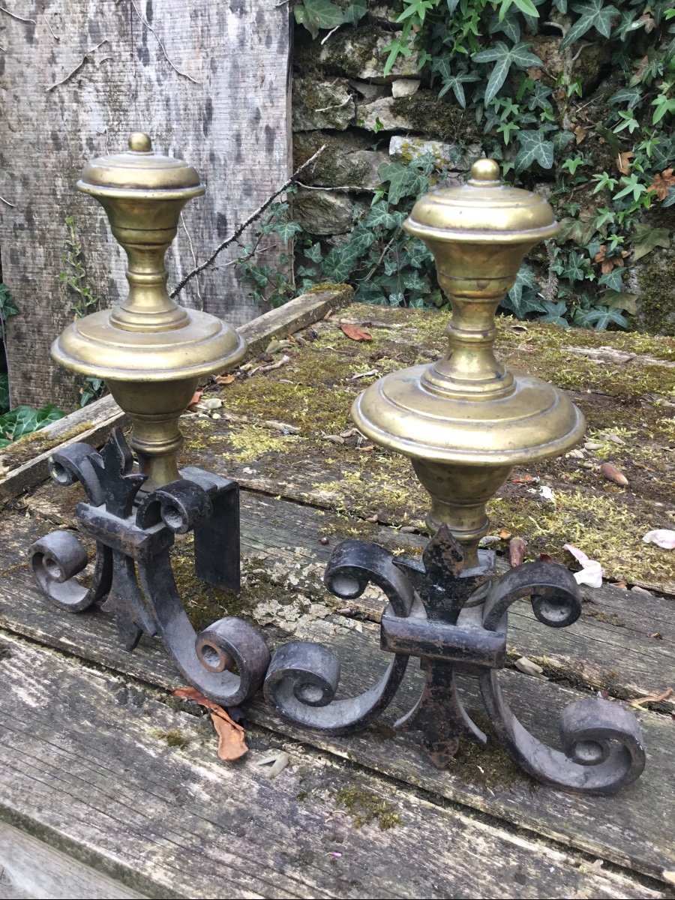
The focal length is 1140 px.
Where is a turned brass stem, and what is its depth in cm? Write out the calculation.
Pixel: (148, 316)
Edge pixels: (135, 133), (157, 487)
Size in pixels = √((157 - 135)² + (487 - 133)²) = 355 px
True size ≈ 25.0 cm
Depth = focal length × true size / size in pixels = 1140 × 25.0 / 355 = 80.3 cm
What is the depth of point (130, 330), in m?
0.809
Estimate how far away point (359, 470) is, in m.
1.173
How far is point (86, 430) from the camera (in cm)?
119.0
